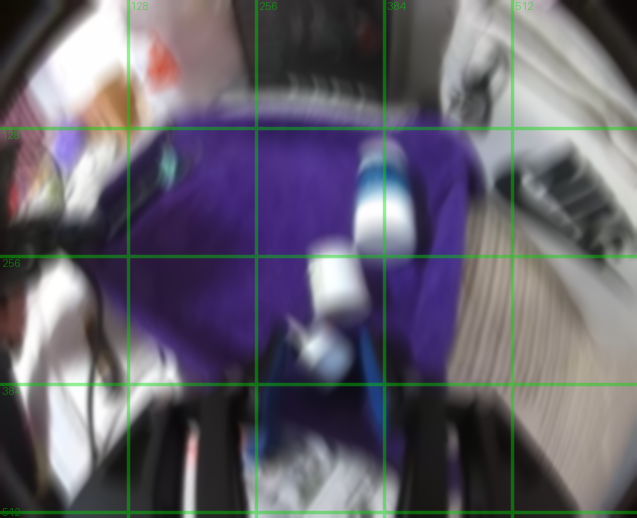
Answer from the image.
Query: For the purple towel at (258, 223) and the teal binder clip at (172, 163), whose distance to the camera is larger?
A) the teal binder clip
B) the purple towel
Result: A)
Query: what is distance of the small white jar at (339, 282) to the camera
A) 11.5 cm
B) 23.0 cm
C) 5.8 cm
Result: A)
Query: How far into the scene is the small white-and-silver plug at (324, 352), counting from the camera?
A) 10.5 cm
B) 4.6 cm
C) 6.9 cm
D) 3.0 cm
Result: A)
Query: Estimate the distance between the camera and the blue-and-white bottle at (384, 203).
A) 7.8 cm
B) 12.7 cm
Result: B)
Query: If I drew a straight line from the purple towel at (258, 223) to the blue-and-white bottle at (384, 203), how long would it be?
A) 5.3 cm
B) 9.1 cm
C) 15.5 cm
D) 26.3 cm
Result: B)
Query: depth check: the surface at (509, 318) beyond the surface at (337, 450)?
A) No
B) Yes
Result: B)
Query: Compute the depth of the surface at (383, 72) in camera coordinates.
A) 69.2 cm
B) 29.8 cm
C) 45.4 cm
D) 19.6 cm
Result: D)
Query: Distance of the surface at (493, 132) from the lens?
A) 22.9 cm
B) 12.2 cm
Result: B)
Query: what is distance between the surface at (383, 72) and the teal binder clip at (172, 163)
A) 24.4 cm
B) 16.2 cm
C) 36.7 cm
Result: A)
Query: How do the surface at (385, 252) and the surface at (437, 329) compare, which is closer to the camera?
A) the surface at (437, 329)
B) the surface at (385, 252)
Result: A)
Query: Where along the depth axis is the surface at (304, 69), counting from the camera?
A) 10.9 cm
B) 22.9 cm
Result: B)
